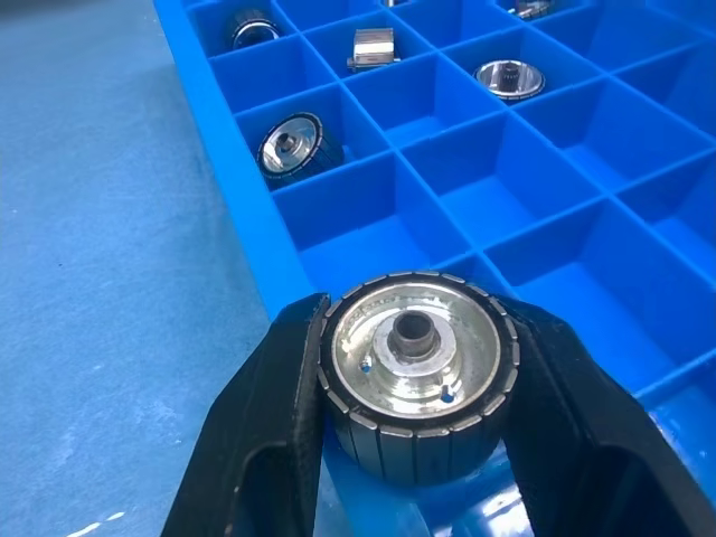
How far should the jaws open to grab the metal roller seen at (421,349)?
31 millimeters

